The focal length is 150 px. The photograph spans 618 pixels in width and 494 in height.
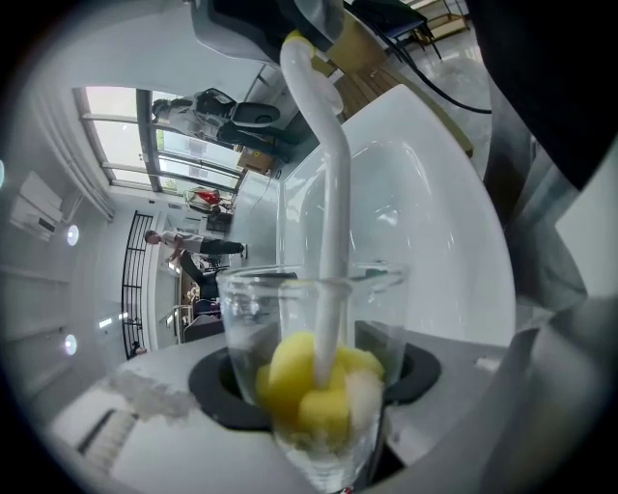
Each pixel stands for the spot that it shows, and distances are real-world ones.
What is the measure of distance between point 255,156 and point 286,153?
0.62 m

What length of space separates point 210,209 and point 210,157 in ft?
5.13

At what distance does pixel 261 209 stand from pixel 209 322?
1.61m

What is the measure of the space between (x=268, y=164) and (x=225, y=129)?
1.00 m

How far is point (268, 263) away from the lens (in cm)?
160.2

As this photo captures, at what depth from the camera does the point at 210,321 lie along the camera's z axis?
3.426 ft

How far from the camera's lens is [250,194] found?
2.65 metres

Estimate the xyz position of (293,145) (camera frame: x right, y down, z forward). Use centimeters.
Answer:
(-25.2, -129.7, 150.1)

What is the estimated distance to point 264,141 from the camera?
4.338 feet

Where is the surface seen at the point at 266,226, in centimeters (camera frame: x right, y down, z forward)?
(-59.7, -34.0, 177.8)

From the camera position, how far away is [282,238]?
1.221 feet

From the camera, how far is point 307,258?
1.010 ft

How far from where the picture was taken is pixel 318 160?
12.35 inches

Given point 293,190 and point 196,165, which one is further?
point 196,165

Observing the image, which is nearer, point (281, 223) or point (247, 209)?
point (281, 223)

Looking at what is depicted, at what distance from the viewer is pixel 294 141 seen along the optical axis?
143.2cm

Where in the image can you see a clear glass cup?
(238, 323)
